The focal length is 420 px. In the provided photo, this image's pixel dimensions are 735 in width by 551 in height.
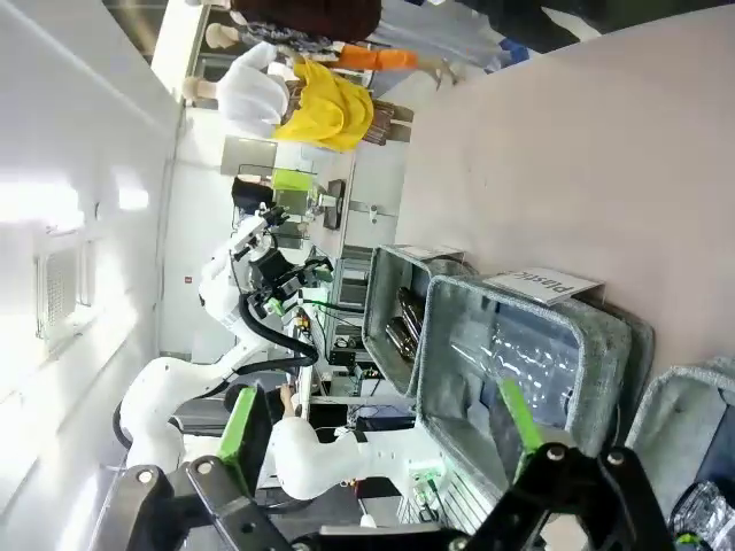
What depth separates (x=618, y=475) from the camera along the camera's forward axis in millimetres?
85

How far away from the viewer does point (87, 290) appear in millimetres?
2993

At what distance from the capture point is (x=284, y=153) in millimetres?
5551

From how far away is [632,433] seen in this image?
243mm

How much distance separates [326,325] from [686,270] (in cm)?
212.1

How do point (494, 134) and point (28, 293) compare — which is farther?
point (28, 293)

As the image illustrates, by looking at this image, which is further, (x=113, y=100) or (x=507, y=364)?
(x=113, y=100)

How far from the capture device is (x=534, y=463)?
9.7cm

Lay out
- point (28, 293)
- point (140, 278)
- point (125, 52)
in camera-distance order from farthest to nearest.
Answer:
1. point (140, 278)
2. point (125, 52)
3. point (28, 293)

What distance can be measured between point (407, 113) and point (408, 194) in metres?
1.641

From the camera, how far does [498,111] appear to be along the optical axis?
0.594 m

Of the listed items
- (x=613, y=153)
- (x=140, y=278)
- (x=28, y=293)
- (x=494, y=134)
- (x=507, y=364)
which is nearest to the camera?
(x=613, y=153)

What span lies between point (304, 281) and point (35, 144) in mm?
2456

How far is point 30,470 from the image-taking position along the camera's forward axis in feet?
6.305

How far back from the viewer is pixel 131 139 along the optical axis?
353.6cm

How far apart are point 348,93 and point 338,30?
1.720 ft

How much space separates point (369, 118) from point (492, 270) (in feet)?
6.198

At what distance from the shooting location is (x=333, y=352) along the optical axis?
2574mm

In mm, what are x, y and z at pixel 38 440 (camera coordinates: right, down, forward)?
(-2301, 1089, 2088)

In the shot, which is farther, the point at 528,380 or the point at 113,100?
the point at 113,100

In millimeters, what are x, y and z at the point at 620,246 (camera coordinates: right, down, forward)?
(257, -39, 366)

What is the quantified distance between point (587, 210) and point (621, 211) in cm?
5.2

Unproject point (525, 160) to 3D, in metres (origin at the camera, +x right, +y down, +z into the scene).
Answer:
(0.219, -0.173, 0.529)
